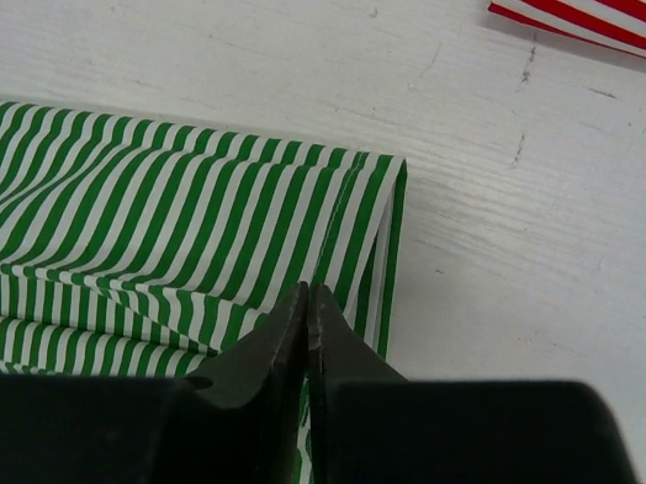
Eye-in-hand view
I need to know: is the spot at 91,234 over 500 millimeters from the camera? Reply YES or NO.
NO
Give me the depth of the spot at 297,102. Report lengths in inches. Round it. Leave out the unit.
8
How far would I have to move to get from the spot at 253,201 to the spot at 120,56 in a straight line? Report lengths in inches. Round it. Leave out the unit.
4
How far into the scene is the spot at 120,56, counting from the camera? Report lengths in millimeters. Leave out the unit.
226
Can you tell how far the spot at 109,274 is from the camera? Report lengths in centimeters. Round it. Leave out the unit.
22
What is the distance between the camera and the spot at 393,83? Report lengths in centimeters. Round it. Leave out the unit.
21
